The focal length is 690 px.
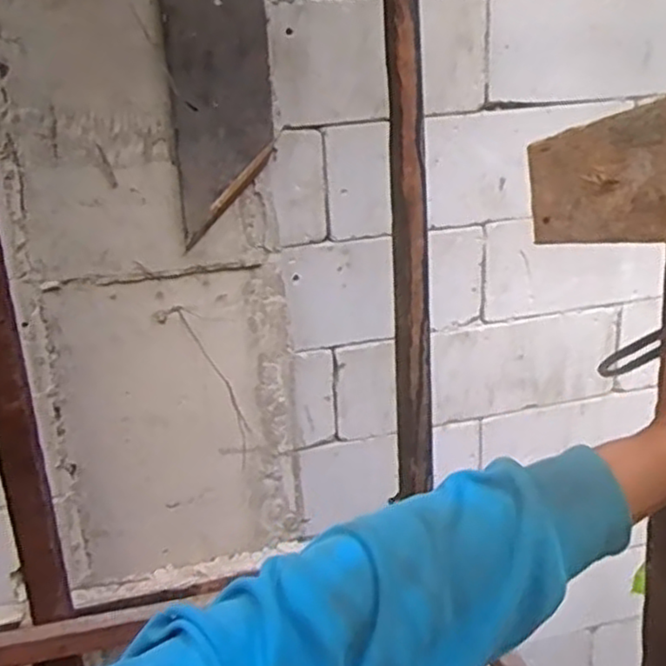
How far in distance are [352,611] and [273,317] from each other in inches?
34.12

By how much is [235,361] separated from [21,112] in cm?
52.3

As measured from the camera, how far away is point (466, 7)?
1110 mm

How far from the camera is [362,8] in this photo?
3.538ft

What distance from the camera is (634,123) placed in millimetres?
373

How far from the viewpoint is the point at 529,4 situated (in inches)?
45.22

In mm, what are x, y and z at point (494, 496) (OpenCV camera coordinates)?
(90, 91, 404)

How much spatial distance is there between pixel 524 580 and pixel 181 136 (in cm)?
83.6

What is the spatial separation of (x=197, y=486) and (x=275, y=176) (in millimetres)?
560

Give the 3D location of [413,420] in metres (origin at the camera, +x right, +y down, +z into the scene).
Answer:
(0.128, 0.139, 1.145)

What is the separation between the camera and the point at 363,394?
130.2 centimetres

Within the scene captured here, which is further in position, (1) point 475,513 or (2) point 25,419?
(2) point 25,419

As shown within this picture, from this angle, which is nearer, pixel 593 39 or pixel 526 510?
pixel 526 510

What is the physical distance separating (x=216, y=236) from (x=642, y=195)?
825 mm

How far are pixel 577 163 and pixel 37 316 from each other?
34.79 inches

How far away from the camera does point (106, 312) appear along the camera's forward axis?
1.100 metres

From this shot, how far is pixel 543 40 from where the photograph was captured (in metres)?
1.181

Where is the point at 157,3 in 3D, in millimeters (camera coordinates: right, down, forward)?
(-253, -475, 956)

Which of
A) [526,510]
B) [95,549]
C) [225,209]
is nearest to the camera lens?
[526,510]

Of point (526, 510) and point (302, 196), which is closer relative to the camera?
point (526, 510)

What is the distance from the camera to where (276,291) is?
119.2 centimetres

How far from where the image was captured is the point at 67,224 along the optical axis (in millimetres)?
1031

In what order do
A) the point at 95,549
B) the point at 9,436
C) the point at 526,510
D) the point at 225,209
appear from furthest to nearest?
1. the point at 95,549
2. the point at 225,209
3. the point at 9,436
4. the point at 526,510
